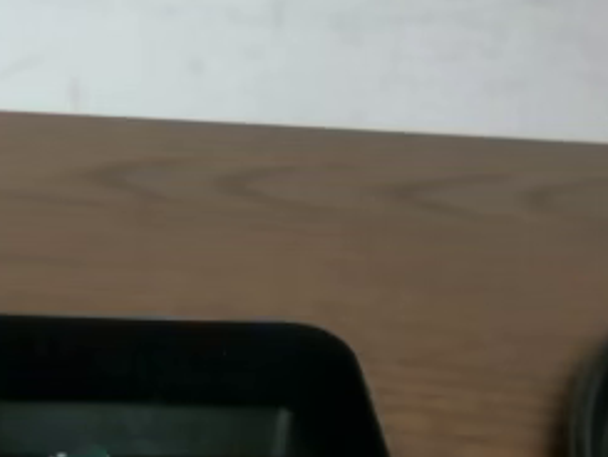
Of the point at x=58, y=391 and the point at x=544, y=204, the one farther from the camera is the point at x=544, y=204.
Going straight from the point at x=512, y=110 to the point at x=85, y=1 covers 32.5 centimetres.
The camera sees the point at x=95, y=398 at a depth of 32.7 centimetres.
In this photo, of the point at x=137, y=386 and the point at x=50, y=262, the more distant one is the point at x=50, y=262.
A string stretched from the point at x=50, y=262 to the point at x=58, y=391 would measure 11.4 centimetres.
Out of the point at x=85, y=1 and the point at x=512, y=110, the one further from the camera is the point at x=512, y=110.
The estimated distance from the point at x=137, y=386 to the point at x=544, y=204 is 32.9 centimetres.
